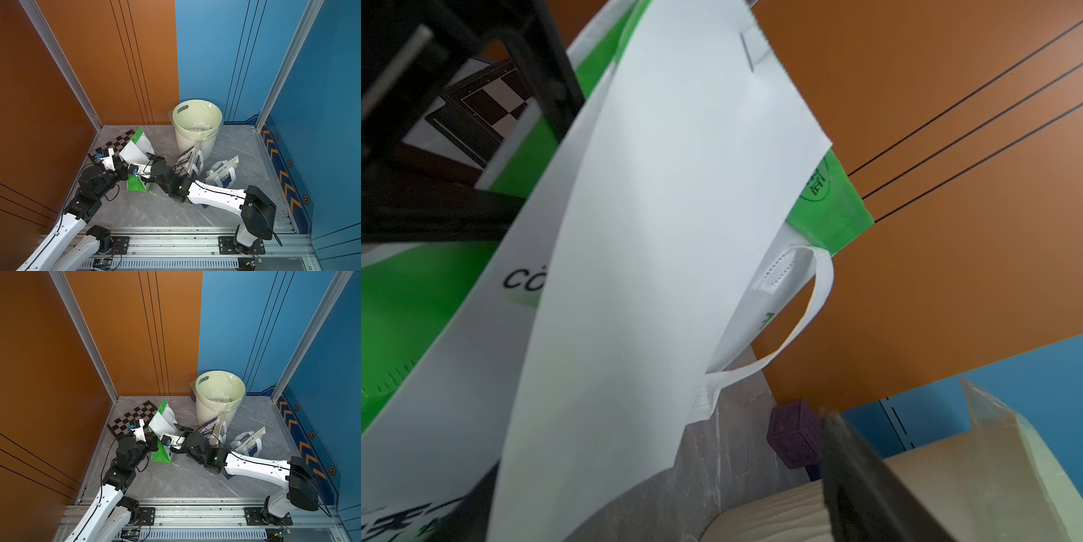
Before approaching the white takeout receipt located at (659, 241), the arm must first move 0.01 m left and 0.04 m up.
